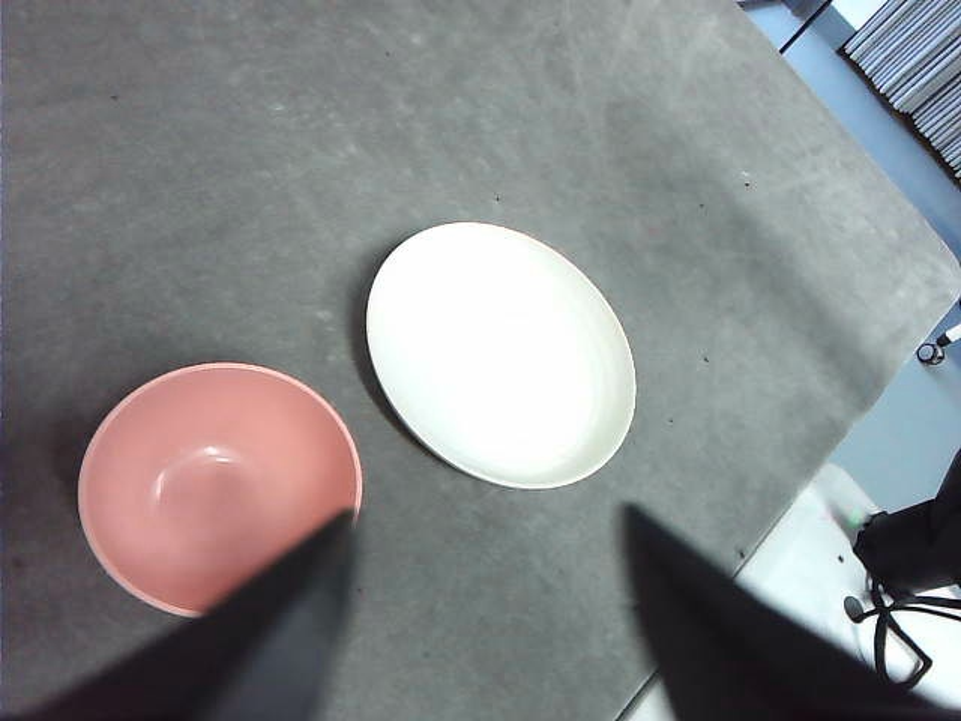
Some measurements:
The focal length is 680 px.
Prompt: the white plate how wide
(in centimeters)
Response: 19.9 centimeters

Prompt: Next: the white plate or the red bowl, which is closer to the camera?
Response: the red bowl

